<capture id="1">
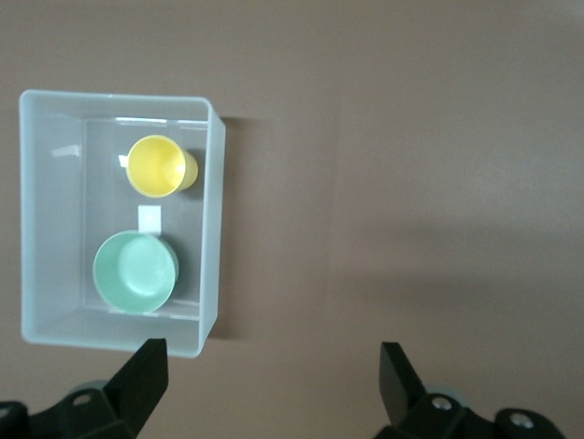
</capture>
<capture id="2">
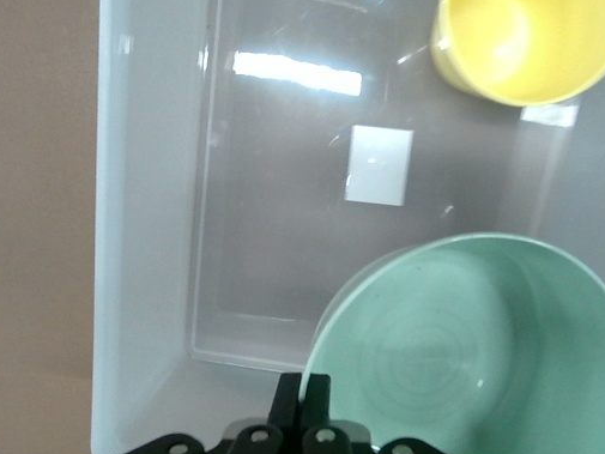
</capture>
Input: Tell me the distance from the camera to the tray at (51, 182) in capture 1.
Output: 0.50 m.
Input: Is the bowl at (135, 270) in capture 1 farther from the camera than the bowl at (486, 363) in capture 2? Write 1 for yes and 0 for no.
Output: 1
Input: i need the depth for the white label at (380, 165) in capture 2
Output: 0.28 m.
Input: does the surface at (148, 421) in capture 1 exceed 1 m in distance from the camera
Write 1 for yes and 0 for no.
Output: 0
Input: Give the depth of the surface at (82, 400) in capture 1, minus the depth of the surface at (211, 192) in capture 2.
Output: -0.19 m.
